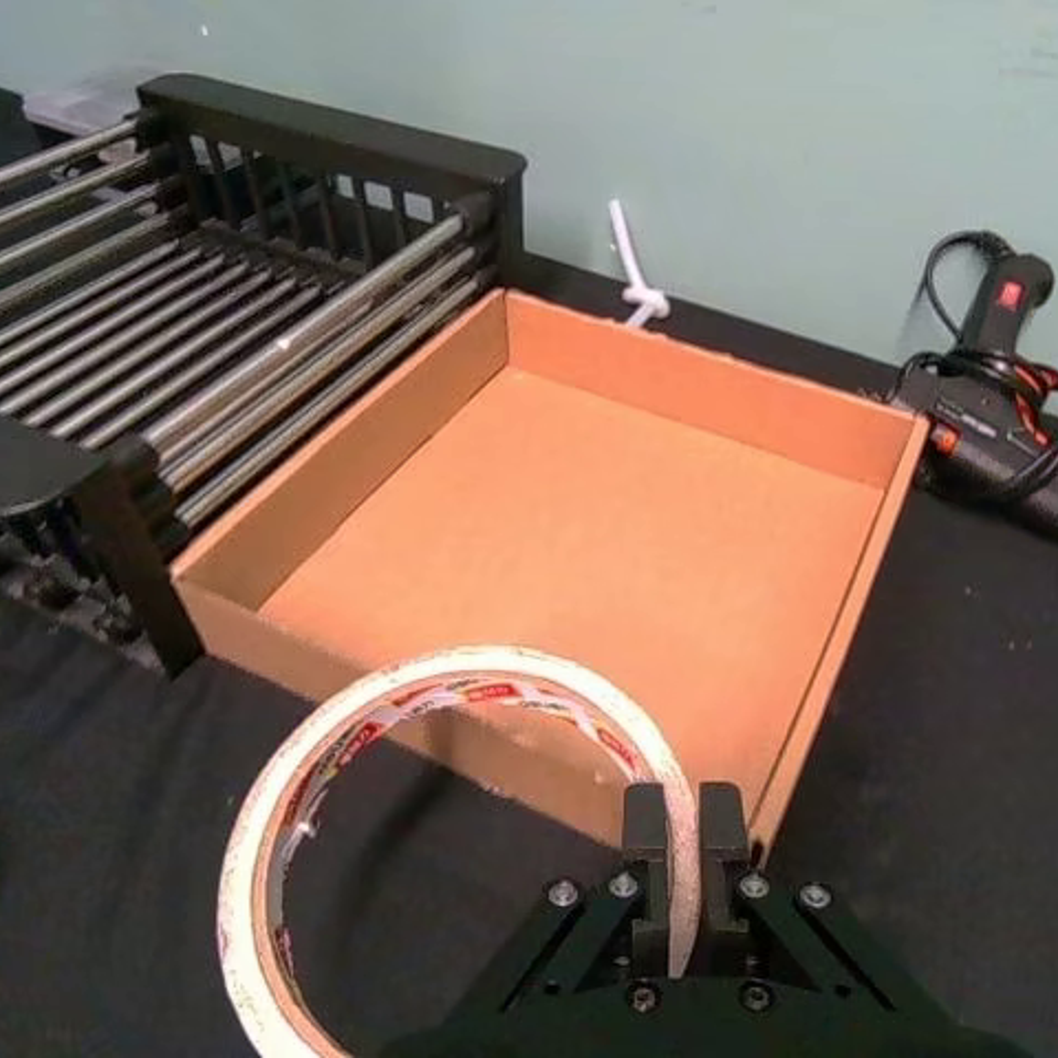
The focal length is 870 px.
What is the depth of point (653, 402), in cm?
39.5
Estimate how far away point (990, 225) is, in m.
0.39
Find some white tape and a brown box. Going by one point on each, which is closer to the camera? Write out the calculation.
White tape: at (510, 677), depth ≈ 19.3 cm
Brown box: at (649, 508), depth ≈ 35.4 cm
Depths: 19.3 < 35.4
Closer to the camera: white tape
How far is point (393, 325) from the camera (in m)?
0.35
